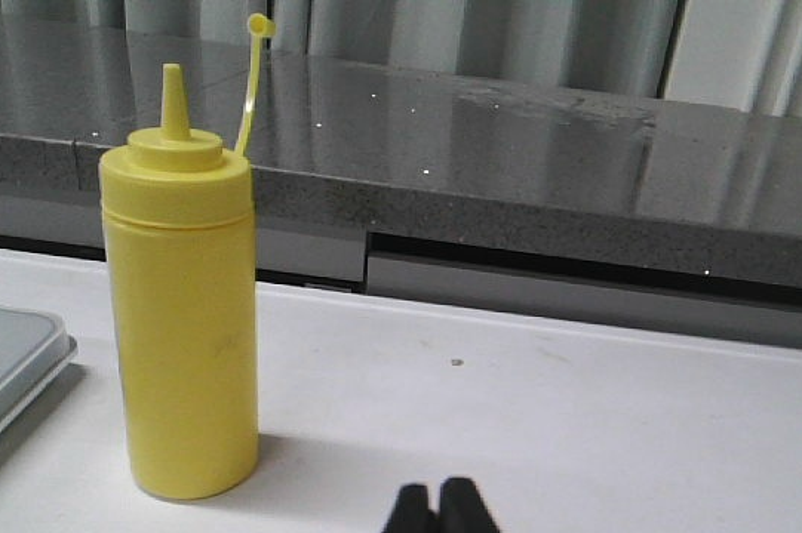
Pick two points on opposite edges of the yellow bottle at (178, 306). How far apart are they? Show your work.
Actual span ~ 18.5 cm
Opposite edges: (171, 498), (186, 100)
Span in pixels = sqrt((186 - 171)**2 + (498 - 100)**2) = 398 px
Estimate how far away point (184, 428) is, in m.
0.339
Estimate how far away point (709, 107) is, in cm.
105.9
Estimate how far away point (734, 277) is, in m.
0.552
